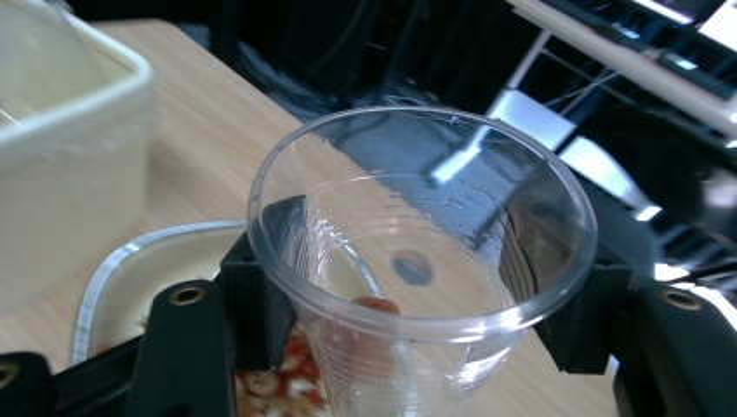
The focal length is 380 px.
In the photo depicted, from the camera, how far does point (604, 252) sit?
3.00 inches

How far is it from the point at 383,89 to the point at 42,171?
4.942ft

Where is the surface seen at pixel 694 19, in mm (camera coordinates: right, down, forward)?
(1096, -632, 1263)

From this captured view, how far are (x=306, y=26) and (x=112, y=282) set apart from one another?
1.486 metres

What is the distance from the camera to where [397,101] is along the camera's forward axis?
6.525 feet

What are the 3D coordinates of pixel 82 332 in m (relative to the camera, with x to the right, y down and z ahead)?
(-0.116, 0.051, 0.153)

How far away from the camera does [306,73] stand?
159.0 cm

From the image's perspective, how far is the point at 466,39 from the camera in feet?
6.218

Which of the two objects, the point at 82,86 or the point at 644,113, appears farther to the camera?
the point at 644,113

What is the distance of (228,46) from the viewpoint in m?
1.476

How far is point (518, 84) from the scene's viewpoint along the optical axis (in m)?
1.675

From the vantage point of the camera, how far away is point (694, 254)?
165.7cm

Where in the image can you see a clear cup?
[421, 261]

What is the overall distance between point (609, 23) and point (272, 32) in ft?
4.084

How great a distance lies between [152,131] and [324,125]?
22.7cm

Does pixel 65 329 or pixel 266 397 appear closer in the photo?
pixel 266 397

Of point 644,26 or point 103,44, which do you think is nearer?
point 103,44

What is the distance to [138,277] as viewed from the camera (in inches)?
7.43
